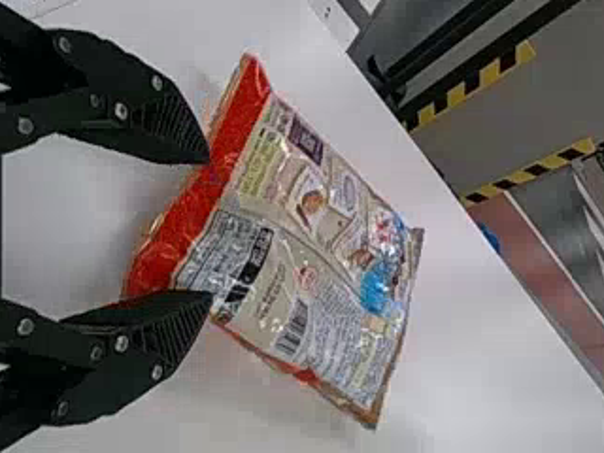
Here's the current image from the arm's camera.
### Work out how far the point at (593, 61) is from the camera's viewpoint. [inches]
67.7 in

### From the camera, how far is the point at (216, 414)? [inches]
10.1 in

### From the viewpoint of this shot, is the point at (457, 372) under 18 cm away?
No

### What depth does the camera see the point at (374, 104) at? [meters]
0.521 m

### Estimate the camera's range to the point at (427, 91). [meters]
1.331 m

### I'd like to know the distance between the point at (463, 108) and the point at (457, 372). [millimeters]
1917 mm

